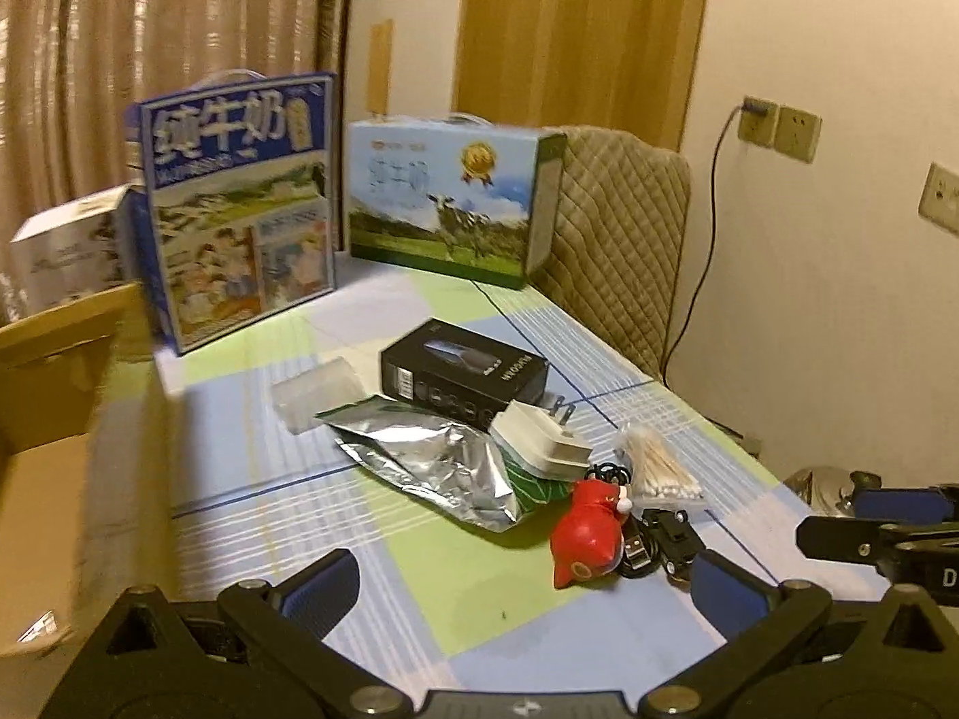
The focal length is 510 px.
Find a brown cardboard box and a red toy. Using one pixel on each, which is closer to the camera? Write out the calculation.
Brown cardboard box: at (118, 526), depth ≈ 18.6 cm
Red toy: at (586, 539), depth ≈ 29.1 cm
Depths: 18.6 < 29.1
Closer: brown cardboard box
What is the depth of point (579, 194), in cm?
79.6
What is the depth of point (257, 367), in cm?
46.0
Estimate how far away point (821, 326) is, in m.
0.779
